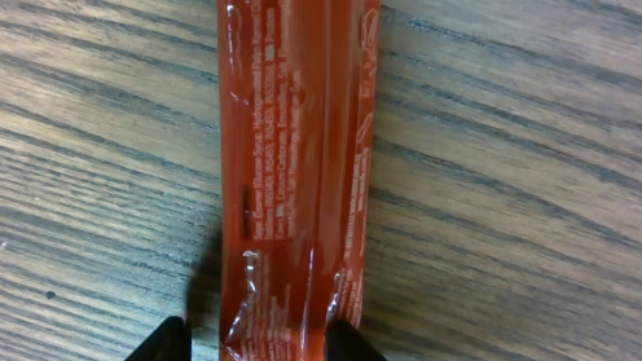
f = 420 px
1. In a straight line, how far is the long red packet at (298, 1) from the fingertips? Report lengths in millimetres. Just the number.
71
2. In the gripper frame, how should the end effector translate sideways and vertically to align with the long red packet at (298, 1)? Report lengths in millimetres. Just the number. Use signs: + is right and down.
6, -70
